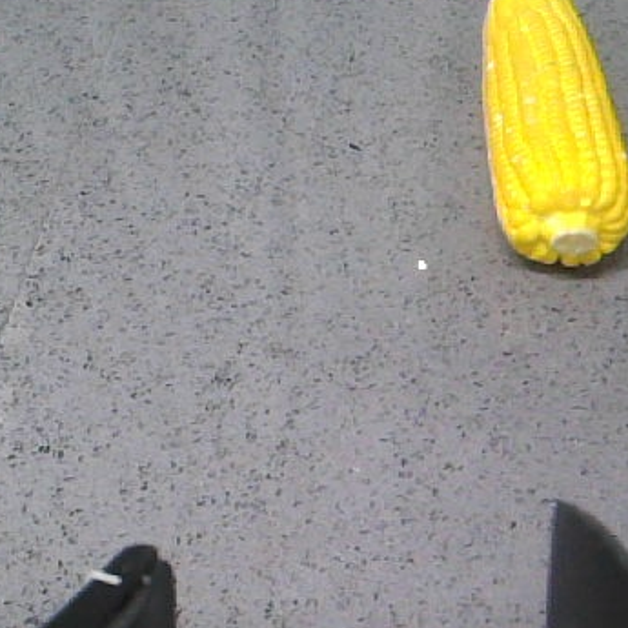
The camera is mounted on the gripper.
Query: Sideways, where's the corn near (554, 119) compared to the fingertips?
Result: right by 72 millimetres
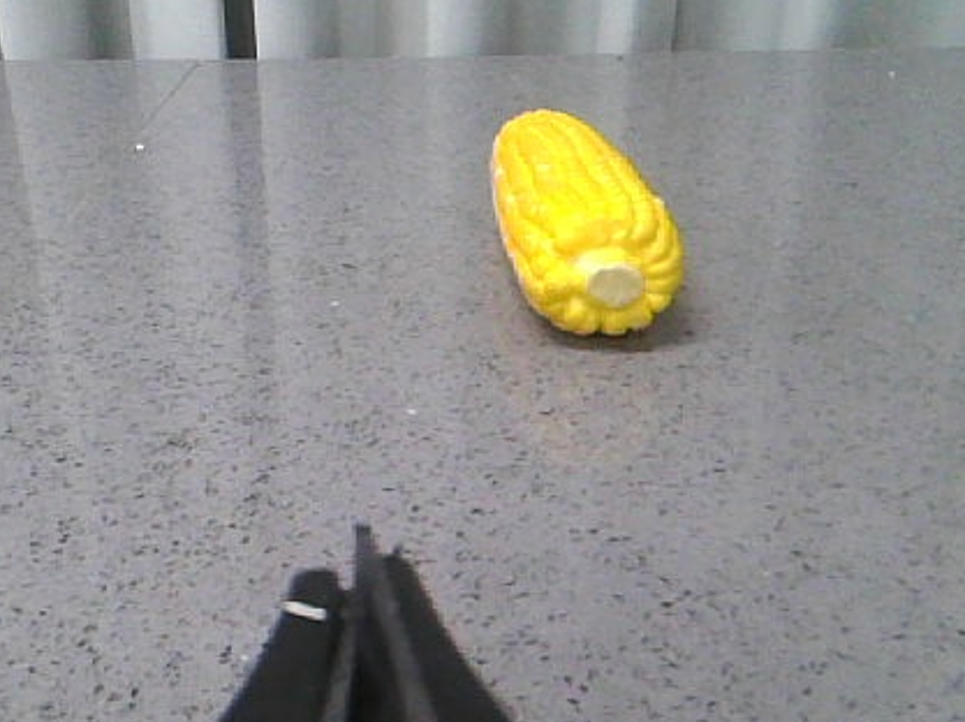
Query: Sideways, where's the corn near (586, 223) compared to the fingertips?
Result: right by 70 millimetres
